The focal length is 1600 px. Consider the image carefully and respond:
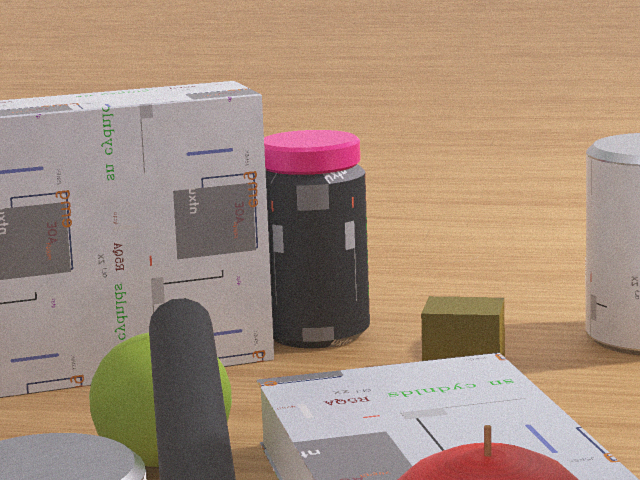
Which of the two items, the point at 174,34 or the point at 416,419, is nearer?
the point at 416,419

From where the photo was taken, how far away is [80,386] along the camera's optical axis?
0.845 meters

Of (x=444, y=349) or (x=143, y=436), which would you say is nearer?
(x=143, y=436)

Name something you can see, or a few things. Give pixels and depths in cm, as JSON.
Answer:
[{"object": "block", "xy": [462, 327], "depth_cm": 82.4}]

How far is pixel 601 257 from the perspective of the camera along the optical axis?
2.821 ft

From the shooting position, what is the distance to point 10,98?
1.833 meters

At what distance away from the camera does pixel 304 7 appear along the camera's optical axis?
106.05 inches

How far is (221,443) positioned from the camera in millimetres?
470

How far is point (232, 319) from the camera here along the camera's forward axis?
863 mm

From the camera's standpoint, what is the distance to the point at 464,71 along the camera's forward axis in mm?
1906

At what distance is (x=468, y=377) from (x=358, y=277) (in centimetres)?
16.4

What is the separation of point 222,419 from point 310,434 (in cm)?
19.5

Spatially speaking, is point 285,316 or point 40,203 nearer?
point 40,203

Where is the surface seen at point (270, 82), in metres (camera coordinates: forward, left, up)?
(1.878, 0.058, 0.185)

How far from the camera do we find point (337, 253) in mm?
878

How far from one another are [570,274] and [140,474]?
453 mm

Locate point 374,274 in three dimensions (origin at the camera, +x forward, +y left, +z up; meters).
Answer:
(1.040, -0.036, -0.022)

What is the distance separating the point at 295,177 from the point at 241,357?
102mm
